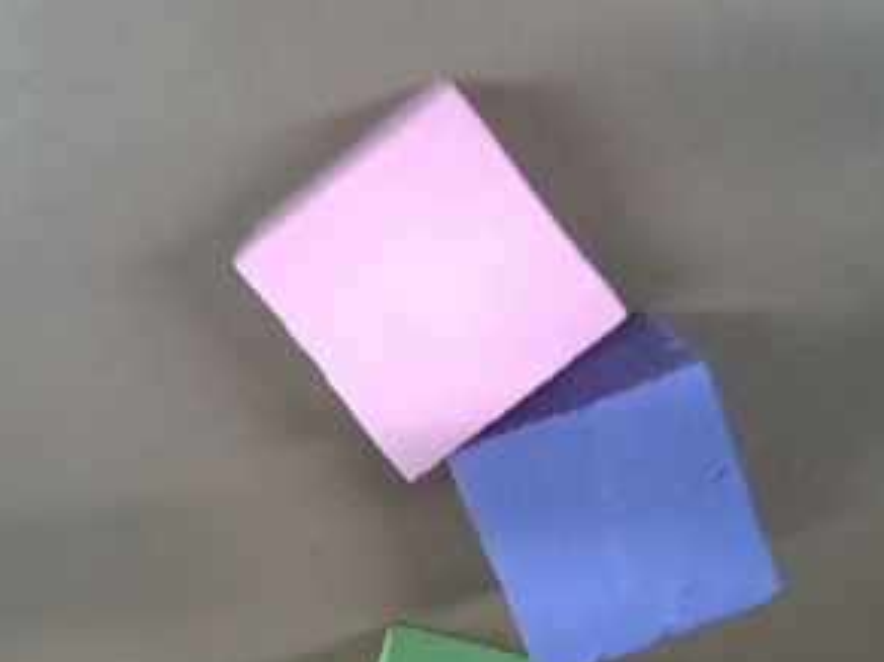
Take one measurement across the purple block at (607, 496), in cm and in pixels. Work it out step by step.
True span ≈ 5.9 cm
Edges: (484, 546), (732, 447)
Span in pixels = sqrt((732 - 484)^2 + (546 - 447)^2) = 267 px
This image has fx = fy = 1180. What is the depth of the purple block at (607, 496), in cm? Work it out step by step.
Depth = focal length * true span / span in pixels = 1180 * 5.9 / 267 = 26.1 cm
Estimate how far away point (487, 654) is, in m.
0.32
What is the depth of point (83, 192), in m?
0.30
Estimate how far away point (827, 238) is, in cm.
30.5
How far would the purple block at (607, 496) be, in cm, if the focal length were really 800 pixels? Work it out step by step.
Depth = focal length * true span / span in pixels = 800 * 5.9 / 267 = 17.7 cm
